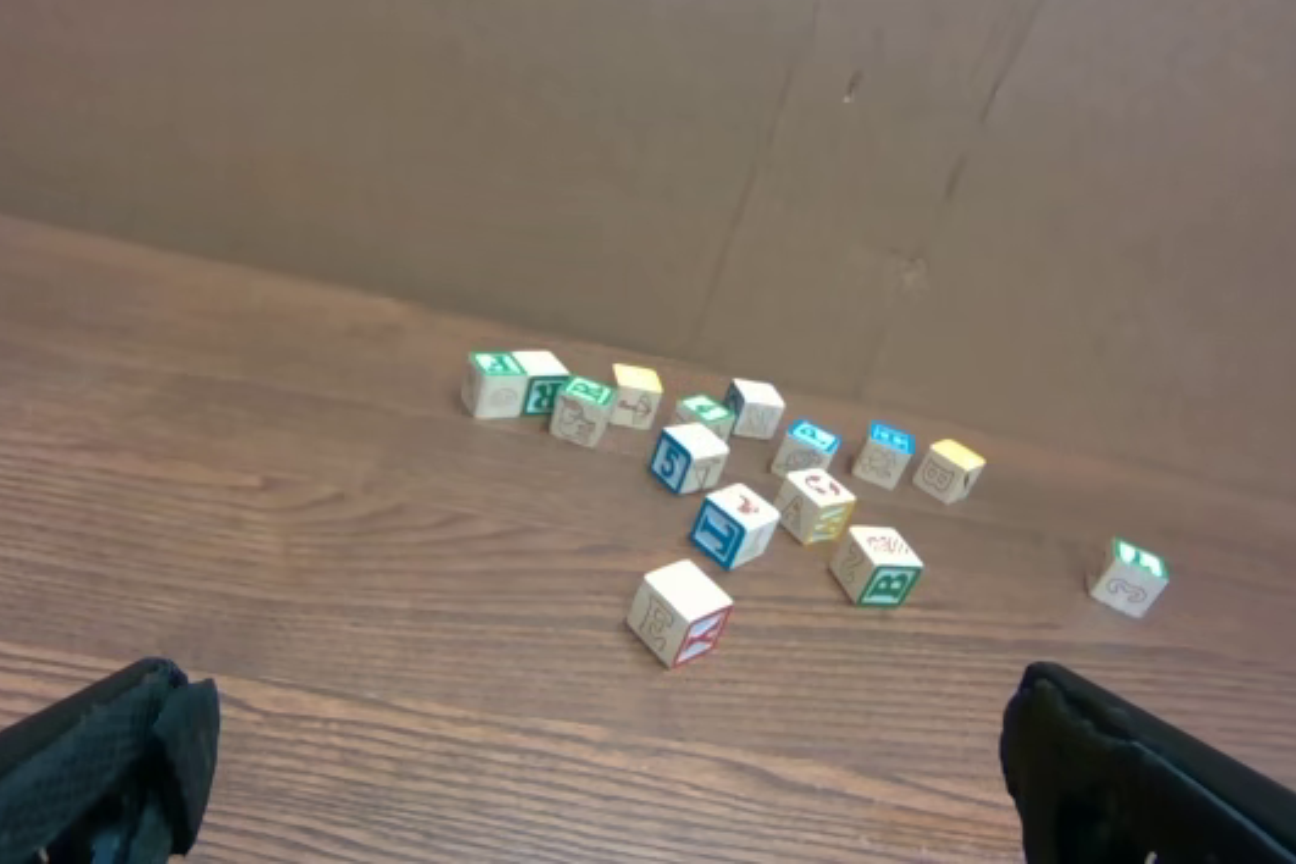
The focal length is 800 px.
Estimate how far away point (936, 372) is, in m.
0.66
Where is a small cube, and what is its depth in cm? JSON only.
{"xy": [679, 616], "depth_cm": 33.5}
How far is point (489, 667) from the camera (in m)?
0.32
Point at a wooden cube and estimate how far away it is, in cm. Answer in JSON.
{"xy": [874, 567], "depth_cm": 40.6}
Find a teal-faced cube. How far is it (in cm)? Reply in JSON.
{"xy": [586, 399], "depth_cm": 47.9}
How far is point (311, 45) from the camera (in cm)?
54.9
